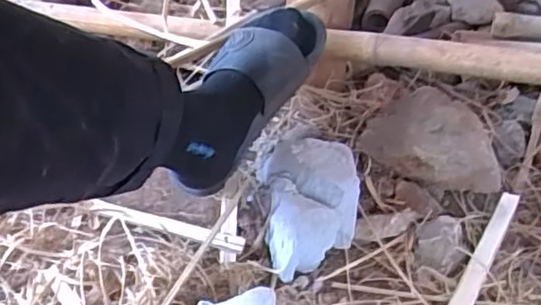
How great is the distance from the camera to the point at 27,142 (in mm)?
406

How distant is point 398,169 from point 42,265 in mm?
471

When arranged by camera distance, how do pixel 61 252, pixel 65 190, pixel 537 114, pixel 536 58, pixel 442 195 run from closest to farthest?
pixel 65 190 < pixel 61 252 < pixel 536 58 < pixel 442 195 < pixel 537 114

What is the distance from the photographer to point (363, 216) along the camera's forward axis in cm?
78.2

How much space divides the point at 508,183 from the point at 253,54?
1.458ft

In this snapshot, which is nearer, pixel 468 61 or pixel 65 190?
pixel 65 190

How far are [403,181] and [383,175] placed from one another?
0.03 meters

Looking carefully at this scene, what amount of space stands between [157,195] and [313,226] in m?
0.23

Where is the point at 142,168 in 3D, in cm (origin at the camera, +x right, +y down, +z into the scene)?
(-12.3, 1.5, 59.0)

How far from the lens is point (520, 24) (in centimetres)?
121.6

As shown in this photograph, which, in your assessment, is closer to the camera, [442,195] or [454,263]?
[454,263]

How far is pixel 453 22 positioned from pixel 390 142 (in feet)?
2.32

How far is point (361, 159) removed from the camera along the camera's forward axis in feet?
2.93

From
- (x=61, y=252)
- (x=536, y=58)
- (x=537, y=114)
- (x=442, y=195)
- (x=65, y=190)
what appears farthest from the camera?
(x=537, y=114)

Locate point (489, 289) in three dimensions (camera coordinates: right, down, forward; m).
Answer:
(0.259, 0.162, 0.716)

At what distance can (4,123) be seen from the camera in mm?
386

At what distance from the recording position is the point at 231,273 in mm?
700

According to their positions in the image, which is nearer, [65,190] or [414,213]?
[65,190]

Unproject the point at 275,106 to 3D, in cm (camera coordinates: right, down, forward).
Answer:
(0.6, -5.8, 78.5)

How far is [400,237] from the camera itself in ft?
2.54

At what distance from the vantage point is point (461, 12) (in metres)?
1.46

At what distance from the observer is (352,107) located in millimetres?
995

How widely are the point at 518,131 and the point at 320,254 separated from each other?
485 millimetres
